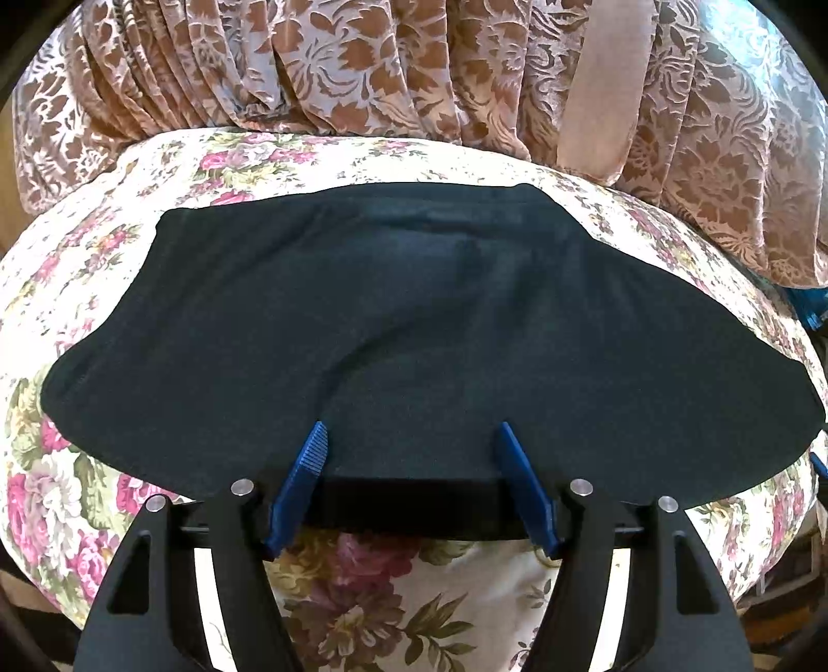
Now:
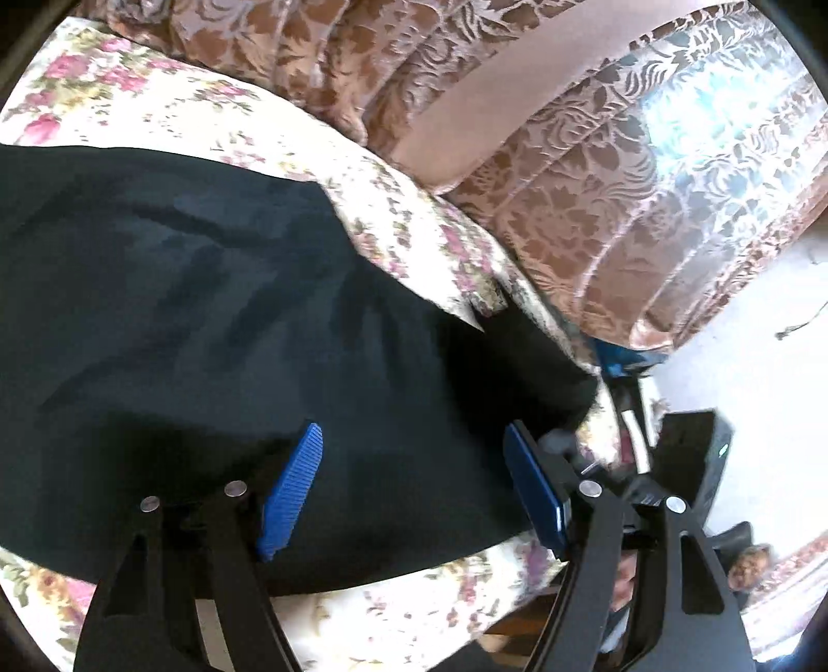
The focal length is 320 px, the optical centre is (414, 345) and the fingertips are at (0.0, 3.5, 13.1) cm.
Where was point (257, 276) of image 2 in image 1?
[517, 254]
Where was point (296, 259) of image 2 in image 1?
[540, 239]
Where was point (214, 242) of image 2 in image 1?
[468, 236]
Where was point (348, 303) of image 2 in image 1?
[589, 270]
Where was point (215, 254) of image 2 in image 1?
[471, 245]
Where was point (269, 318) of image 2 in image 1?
[536, 286]
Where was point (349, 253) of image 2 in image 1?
[578, 229]
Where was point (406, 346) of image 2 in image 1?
[647, 300]
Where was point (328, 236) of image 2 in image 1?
[557, 218]
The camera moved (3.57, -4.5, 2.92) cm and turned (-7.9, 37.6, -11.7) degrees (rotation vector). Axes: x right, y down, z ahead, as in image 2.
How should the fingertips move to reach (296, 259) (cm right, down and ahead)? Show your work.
Match in image 1: (540, 239)
Lens distortion: small
Without the rotation = (540, 239) rotated by (7.9, -37.6, 11.7) degrees = (348, 200)
Shift in y = 200 - 259 = -59 px
Pixels from centre = 200 - 345 = -145 px
Depth = (focal length * move down - pixels from centre * move ahead) / shift = (320 * (-4.5) - (-145) * 2.92) / (-59) = (-1440 - (-423.4)) / (-59) = -1016.6 / (-59) = 17.2 cm
Right of the camera ≈ -6.9 cm
Down from the camera ≈ -5.0 cm
From the fingertips = (right, down, depth) - fingertips = (-6.9, -5.0, 17.2) - (0.0, 3.5, 13.1) = (-6.9, -8.5, 4.1) cm
If I closed now, would that point be between the fingertips? no
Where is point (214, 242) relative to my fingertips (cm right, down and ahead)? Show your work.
Match in image 1: (468, 236)
Lens distortion: too large to triangulate
Depth ≈ 14.0 cm
Right of the camera ≈ -10.7 cm
Down from the camera ≈ -5.5 cm
From the fingertips = (right, down, depth) - fingertips = (-10.7, -5.5, 14.0) - (0.0, 3.5, 13.1) = (-10.7, -9.0, 0.9) cm
If I closed now, would that point be between the fingertips? no
